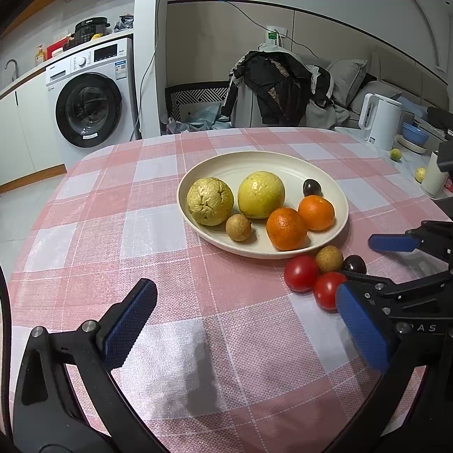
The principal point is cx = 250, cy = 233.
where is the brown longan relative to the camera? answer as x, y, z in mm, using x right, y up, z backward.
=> (-6, -9, -195)
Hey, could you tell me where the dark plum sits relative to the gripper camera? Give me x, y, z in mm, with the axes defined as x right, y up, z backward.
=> (83, 38, -259)
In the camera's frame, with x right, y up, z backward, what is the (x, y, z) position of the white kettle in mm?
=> (549, 401, -675)
